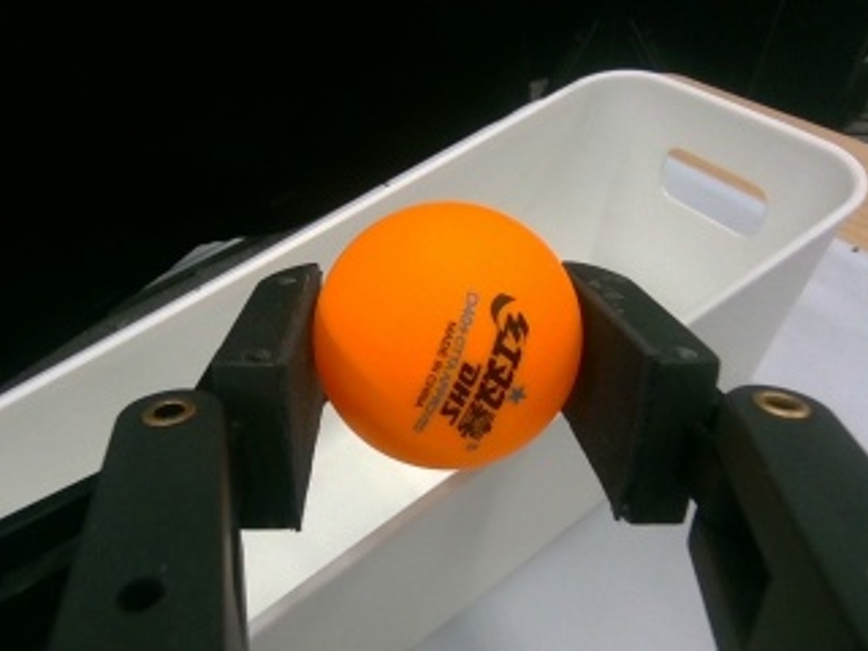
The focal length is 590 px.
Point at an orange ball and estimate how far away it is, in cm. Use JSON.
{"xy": [448, 321], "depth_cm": 8.3}
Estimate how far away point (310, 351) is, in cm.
9.3
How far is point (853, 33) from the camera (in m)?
1.139
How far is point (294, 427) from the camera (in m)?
0.081
